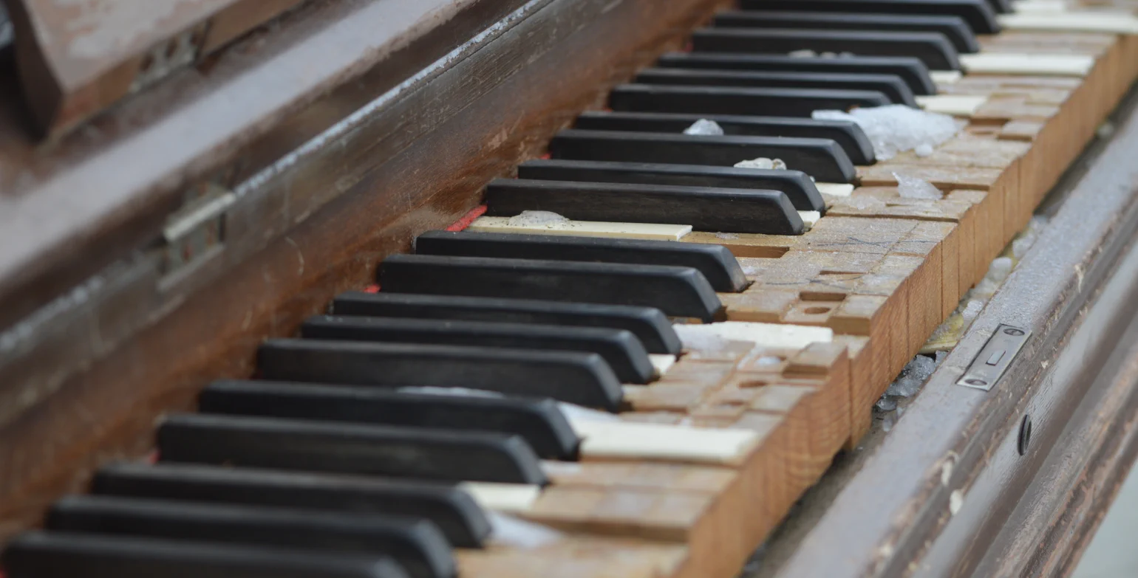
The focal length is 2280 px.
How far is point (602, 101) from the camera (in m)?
0.743
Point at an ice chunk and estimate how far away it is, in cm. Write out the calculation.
Pixel: (898, 128)
Edges: (811, 115), (955, 134)
Apparent size = √((955 − 811)² + (134 − 115)²) = 145 px
True size ≈ 4.5 cm
Depth = focal length × true size / apparent size = 2280 × 4.5 / 145 = 70.8 cm
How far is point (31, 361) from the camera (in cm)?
48.9
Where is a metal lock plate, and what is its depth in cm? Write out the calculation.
Pixel: (995, 357)
Edges: (969, 386), (1021, 328)
Apparent size = √((1021 − 969)² + (386 − 328)²) = 78 px
True size ≈ 2.1 cm
Depth = focal length × true size / apparent size = 2280 × 2.1 / 78 = 61.4 cm
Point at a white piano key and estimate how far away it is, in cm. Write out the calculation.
Pixel: (585, 228)
Edges: (467, 228), (690, 230)
Apparent size = √((690 − 467)² + (230 − 228)²) = 223 px
True size ≈ 6.3 cm
Depth = focal length × true size / apparent size = 2280 × 6.3 / 223 = 64.4 cm
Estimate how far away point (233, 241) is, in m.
0.545
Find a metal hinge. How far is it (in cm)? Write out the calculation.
Pixel: (195, 229)
Edges: (162, 283), (221, 186)
Apparent size = √((221 − 162)² + (283 − 186)²) = 114 px
True size ≈ 2.7 cm
Depth = focal length × true size / apparent size = 2280 × 2.7 / 114 = 54.0 cm
